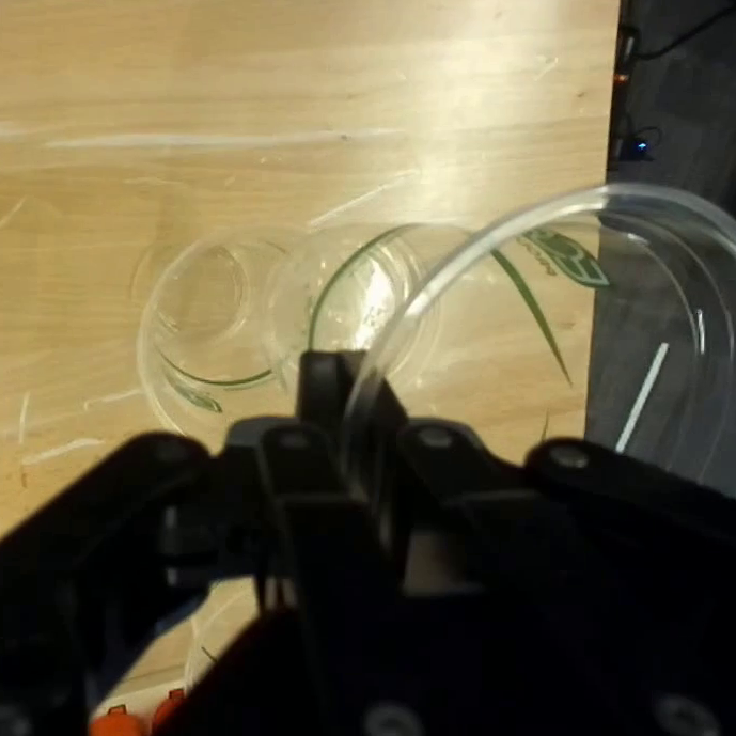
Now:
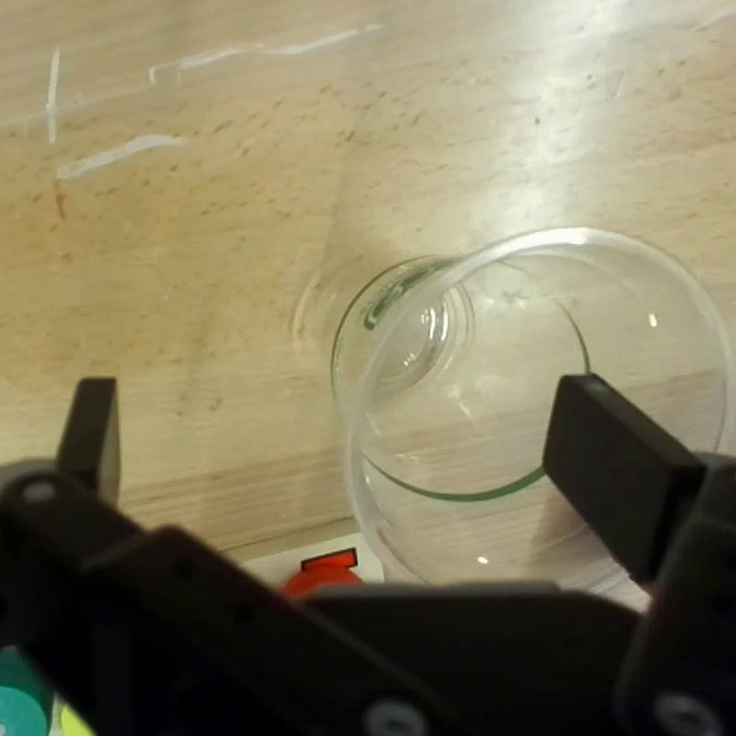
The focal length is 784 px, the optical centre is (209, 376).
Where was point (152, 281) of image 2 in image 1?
hidden
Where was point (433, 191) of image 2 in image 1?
hidden
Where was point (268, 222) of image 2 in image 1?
hidden
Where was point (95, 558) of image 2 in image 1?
on the gripper
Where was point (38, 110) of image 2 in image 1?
[15, 426]
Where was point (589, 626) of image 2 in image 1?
on the gripper
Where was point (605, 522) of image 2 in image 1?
on the gripper
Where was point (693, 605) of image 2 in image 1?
on the gripper
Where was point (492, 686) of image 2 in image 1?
on the gripper
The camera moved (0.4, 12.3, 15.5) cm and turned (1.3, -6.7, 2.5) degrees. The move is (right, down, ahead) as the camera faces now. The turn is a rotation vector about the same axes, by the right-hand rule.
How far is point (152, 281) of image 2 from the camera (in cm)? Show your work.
In image 1: hidden, so can't triangulate
Depth ≈ 27.4 cm
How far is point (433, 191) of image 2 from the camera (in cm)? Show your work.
In image 1: hidden, so can't triangulate
Depth ≈ 28.0 cm
